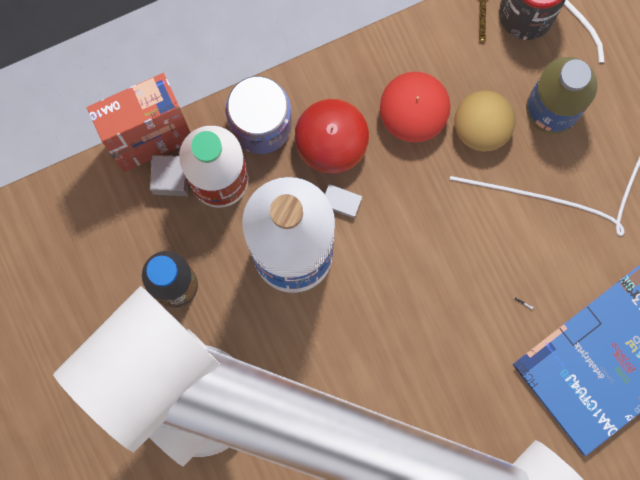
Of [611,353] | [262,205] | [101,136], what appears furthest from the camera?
[611,353]

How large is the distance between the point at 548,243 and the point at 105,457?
1.770 feet

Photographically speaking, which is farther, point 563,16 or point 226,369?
point 563,16

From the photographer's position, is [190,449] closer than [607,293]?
Yes

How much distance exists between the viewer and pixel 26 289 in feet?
5.457

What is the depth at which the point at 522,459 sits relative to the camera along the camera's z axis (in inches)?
54.83

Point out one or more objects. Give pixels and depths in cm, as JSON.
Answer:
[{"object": "box", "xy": [140, 122], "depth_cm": 151.1}]

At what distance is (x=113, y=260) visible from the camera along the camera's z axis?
1.667 metres

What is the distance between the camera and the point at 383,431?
1.292m

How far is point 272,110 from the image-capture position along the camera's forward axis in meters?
1.589

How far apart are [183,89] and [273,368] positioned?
0.903 m

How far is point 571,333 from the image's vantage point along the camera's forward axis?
5.384 ft

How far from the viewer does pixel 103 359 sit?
1.183 metres

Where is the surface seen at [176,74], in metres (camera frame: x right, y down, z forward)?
(-0.233, -0.269, 2.453)

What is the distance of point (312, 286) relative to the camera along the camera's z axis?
1652 millimetres

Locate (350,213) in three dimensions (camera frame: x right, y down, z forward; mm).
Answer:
(34, -29, 1658)

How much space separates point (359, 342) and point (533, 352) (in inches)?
7.46

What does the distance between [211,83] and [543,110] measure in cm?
94.6
